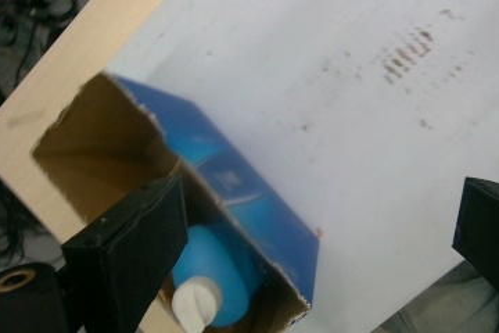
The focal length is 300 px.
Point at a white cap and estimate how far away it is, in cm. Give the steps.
Position in the image: (193, 307)
Edge pixels: (172, 304), (219, 304)
Apparent size = 219 - 172 = 47 px
True size ~ 3.3 cm
Distance = focal length * true size / apparent size = 300 * 3.3 / 47 = 21.1 cm
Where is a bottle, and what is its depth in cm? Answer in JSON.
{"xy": [211, 268], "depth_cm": 22.9}
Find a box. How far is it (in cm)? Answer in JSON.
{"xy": [225, 182], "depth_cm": 26.9}
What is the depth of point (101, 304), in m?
0.061
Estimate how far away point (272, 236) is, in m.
0.270
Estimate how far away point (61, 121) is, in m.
0.249
